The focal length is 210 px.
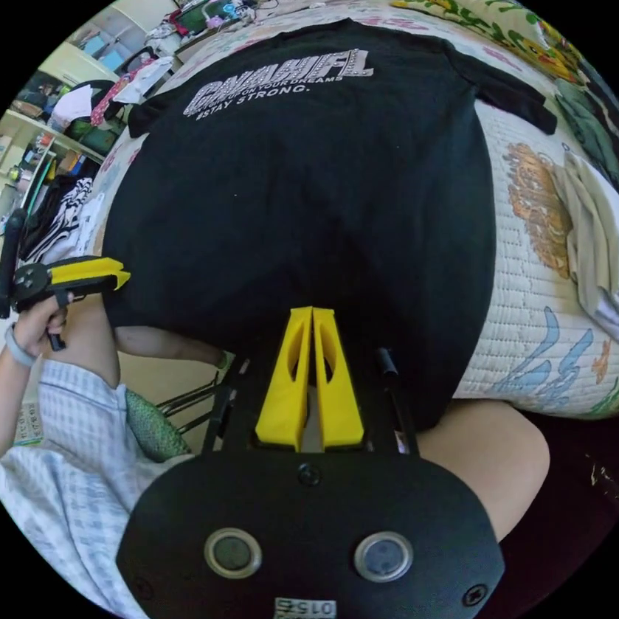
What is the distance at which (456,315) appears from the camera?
0.123 m

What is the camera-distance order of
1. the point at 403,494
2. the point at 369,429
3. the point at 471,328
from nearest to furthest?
1. the point at 403,494
2. the point at 369,429
3. the point at 471,328

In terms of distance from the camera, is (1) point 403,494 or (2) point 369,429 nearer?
(1) point 403,494

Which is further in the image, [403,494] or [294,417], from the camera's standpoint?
[294,417]

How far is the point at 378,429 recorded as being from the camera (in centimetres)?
5.7

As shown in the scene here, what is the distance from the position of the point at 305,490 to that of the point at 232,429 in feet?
0.101

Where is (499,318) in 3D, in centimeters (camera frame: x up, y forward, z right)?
(-0.5, 11.2, 13.7)

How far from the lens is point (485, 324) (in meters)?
0.116

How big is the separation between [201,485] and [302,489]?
0.088 feet

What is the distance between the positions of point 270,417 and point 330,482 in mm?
29

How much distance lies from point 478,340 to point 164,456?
1.175 feet

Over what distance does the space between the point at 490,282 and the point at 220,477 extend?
0.180 meters

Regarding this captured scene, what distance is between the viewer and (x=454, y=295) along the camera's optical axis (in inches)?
4.82

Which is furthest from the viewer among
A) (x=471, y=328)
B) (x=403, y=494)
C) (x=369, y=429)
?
(x=471, y=328)

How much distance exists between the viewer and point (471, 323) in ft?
0.393

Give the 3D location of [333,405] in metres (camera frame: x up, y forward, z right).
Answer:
(-0.033, 0.067, 0.008)

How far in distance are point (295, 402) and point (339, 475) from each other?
0.100 ft

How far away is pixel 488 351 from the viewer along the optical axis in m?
0.117

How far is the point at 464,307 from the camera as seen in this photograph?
12.0 centimetres

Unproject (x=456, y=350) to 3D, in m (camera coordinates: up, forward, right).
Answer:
(-0.030, 0.127, 0.107)

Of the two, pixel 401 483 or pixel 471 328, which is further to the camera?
pixel 471 328

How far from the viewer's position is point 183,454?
194 mm

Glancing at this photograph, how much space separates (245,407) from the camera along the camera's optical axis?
0.214 feet
